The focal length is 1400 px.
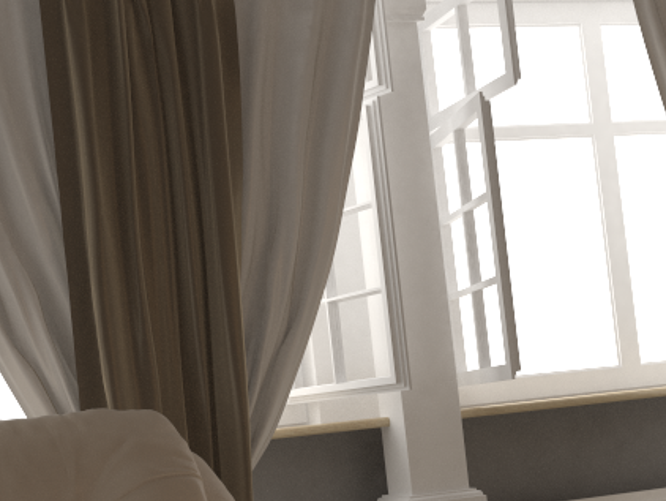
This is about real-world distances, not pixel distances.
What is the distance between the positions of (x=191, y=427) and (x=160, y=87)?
953mm

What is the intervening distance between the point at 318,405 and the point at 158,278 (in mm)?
1116

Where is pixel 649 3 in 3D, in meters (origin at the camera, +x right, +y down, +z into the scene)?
(1.00, -0.78, 4.55)

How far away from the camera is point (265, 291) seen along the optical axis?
399cm

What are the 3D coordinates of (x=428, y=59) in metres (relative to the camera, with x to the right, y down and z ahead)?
(0.34, -0.69, 5.17)

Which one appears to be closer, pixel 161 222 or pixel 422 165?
pixel 161 222

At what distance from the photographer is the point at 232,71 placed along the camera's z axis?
3.99 m

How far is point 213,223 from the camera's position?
387 cm

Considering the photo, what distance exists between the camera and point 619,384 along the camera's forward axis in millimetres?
5290

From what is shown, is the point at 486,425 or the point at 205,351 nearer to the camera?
the point at 205,351

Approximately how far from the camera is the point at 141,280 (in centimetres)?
376

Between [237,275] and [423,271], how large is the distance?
35.4 inches

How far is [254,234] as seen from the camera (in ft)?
13.2

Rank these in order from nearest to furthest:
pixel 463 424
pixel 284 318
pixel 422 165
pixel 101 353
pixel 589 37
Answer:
pixel 101 353
pixel 284 318
pixel 422 165
pixel 463 424
pixel 589 37

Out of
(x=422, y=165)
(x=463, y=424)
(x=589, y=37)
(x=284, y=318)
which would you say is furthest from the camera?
(x=589, y=37)

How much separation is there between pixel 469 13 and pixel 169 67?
1722 mm

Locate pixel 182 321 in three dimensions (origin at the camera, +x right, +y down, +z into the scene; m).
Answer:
(-0.42, 0.20, 3.87)

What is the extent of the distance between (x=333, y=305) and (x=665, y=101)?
124cm

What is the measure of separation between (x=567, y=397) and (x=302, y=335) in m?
1.33

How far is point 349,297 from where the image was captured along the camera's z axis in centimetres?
451

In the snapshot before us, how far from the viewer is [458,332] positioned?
5045 mm

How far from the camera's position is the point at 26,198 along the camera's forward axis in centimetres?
378

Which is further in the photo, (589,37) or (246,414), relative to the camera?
(589,37)
